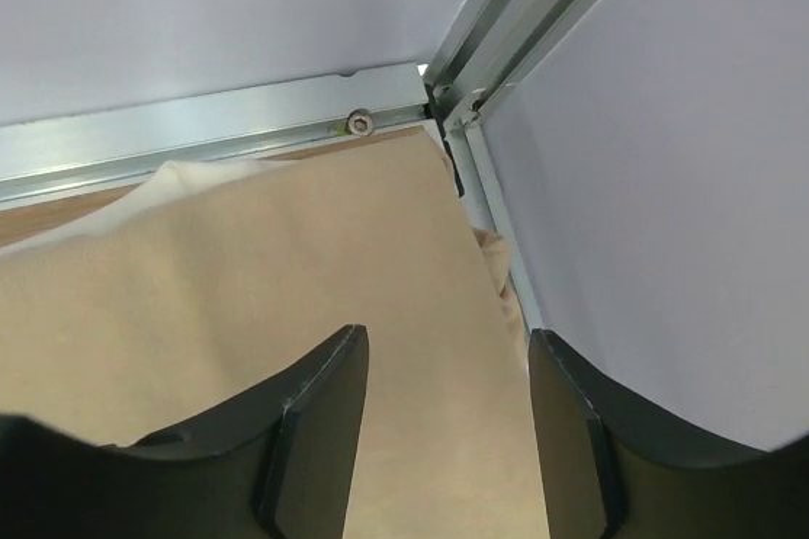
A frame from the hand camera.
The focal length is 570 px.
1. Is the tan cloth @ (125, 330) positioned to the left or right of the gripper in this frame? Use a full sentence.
The lateral correction needed for the tan cloth @ (125, 330) is to the left.
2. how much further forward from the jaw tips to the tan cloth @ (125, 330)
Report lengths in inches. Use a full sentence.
The along-axis distance from the fingertips to the tan cloth @ (125, 330) works out to 1.1 in.
